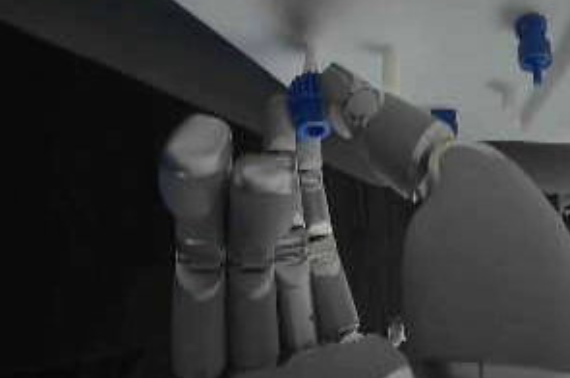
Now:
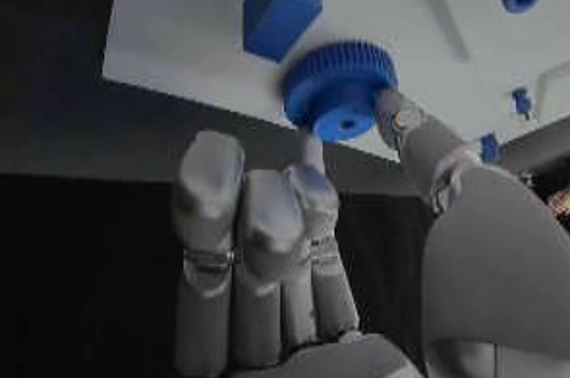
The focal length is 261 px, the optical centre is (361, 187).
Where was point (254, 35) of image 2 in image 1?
moved
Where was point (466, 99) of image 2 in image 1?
out of view
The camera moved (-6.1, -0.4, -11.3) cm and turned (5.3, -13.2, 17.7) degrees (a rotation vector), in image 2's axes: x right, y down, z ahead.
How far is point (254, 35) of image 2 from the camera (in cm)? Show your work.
Match in image 1: it moved, so can't triangulate
Estimated depth ≈ 5.9 cm
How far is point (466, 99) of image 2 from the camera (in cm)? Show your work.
Match in image 1: out of view, so can't triangulate
Estimated depth ≈ 18.7 cm
